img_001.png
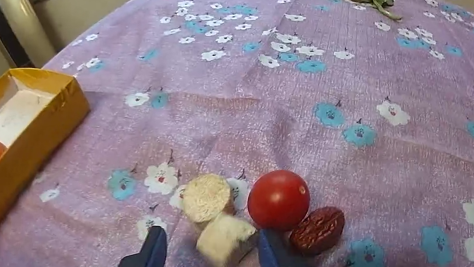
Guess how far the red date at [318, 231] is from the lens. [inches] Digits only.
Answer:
4.4
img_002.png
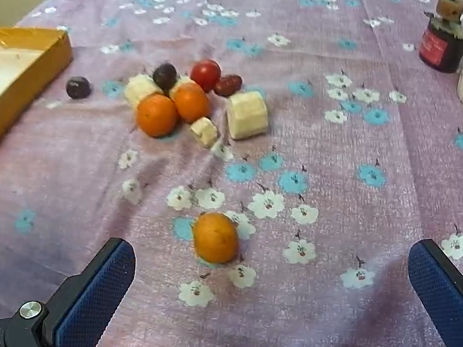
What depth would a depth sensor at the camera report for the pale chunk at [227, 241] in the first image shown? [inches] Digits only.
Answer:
4.5
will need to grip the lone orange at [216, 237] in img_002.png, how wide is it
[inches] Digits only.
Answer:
1.1
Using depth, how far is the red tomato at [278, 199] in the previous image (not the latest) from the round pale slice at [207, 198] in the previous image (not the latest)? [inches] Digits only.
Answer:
1.5
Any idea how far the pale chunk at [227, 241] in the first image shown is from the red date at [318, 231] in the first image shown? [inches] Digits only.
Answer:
1.7
